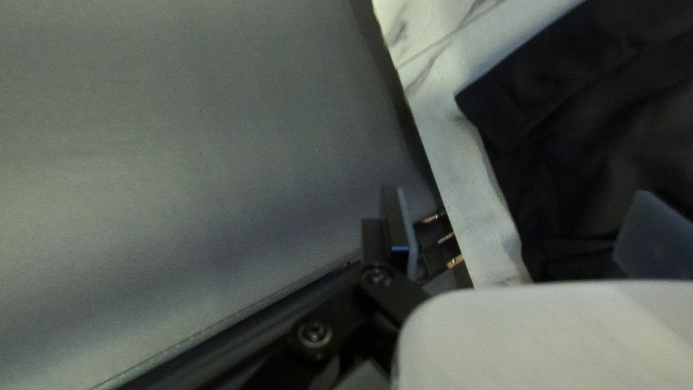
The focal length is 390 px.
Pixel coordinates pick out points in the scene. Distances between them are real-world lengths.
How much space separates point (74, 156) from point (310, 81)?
16.6 cm

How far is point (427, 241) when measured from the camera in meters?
0.324

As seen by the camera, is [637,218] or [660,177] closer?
[637,218]

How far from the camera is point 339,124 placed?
11.99 inches

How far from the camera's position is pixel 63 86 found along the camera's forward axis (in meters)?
0.203

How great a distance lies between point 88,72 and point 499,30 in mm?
244

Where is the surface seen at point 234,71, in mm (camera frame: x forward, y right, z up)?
(265, -77, 90)

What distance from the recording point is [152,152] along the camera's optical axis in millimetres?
220

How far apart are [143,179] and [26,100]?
64 mm

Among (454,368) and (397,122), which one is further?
(397,122)

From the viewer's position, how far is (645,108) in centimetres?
20.3

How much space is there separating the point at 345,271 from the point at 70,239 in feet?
0.530

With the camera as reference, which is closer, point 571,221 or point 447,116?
point 571,221

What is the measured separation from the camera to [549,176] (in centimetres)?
24.7

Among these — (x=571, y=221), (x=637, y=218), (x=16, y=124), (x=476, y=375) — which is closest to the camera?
(x=476, y=375)

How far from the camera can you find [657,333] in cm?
6.7

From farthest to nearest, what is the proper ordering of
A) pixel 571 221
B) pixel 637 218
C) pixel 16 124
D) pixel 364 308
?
pixel 571 221 → pixel 16 124 → pixel 637 218 → pixel 364 308

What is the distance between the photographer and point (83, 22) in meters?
0.218

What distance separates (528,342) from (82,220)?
8.09 inches

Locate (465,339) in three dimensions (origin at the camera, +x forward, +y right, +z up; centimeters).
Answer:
(6.8, 2.1, -2.4)

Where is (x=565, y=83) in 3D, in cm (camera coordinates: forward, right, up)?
(22.3, 12.4, 6.9)

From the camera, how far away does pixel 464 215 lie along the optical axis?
30.9 centimetres

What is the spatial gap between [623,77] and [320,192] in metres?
0.190
